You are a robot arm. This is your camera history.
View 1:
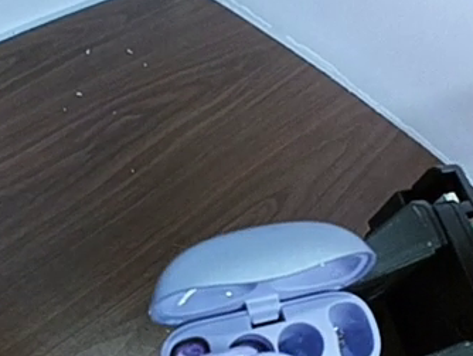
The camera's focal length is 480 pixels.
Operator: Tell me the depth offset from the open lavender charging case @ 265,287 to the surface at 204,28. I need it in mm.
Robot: Estimated 588mm.
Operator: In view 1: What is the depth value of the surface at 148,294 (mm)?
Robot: Around 423mm.
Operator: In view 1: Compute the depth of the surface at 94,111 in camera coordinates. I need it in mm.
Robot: 549mm from the camera.
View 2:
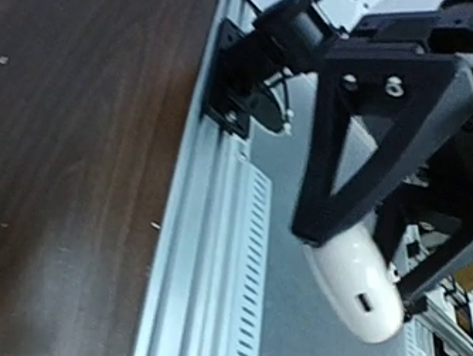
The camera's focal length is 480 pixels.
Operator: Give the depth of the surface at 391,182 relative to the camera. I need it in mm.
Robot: The depth is 150mm.
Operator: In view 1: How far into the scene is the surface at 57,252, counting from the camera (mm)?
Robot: It's roughly 426mm from the lens.
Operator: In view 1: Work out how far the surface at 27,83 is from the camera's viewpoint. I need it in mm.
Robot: 554mm.
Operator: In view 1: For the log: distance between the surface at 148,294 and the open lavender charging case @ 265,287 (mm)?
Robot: My estimate is 320mm.
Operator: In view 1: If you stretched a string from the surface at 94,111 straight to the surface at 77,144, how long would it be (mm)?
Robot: I'd say 56mm.
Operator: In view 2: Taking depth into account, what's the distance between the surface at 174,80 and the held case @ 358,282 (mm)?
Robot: Roughly 389mm in a straight line.
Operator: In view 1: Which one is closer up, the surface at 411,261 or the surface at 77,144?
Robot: That's the surface at 411,261.
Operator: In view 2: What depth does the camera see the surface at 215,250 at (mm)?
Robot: Somewhere near 433mm.
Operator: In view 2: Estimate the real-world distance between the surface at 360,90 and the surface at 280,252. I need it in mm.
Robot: Best guess: 356mm.
